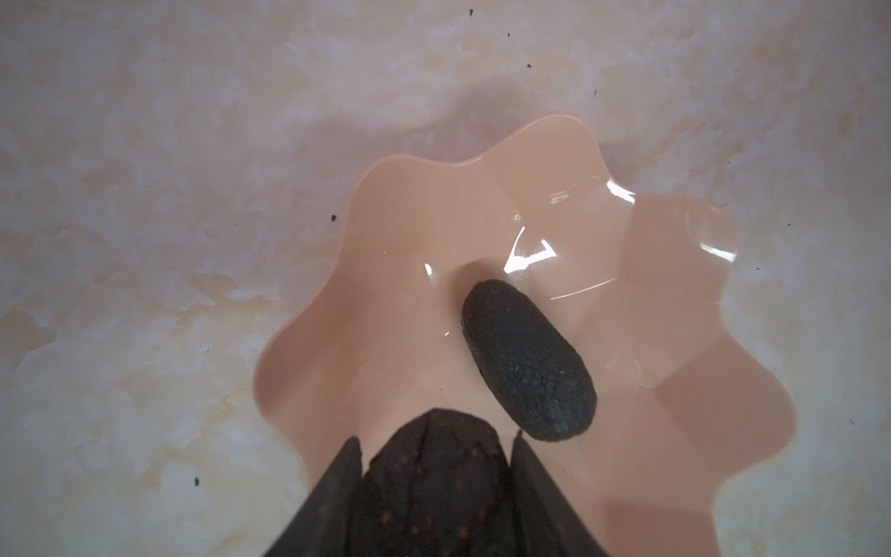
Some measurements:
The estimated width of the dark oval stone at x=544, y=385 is 0.05 m.
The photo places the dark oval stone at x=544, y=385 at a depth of 0.16 m.
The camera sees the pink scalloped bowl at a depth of 0.19 m.
